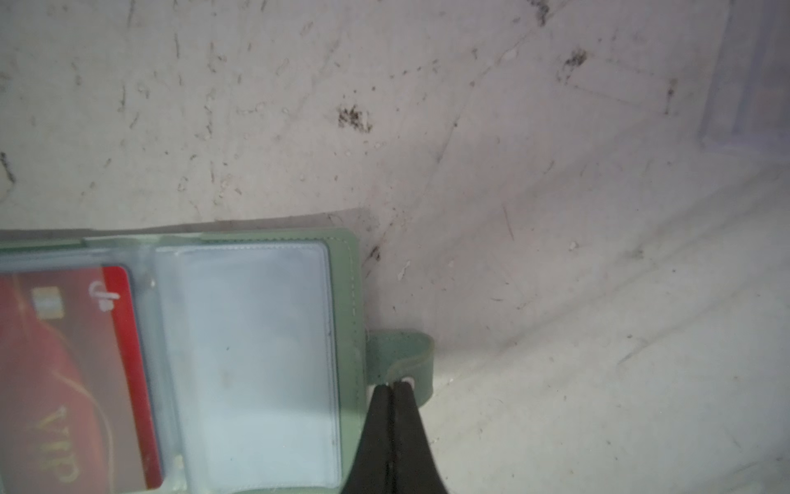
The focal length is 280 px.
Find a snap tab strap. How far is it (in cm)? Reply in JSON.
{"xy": [401, 351], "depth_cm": 11.9}
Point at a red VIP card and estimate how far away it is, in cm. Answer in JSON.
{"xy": [64, 376], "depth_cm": 10.7}
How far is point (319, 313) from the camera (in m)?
0.11
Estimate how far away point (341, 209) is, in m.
0.11
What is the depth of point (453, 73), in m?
0.11
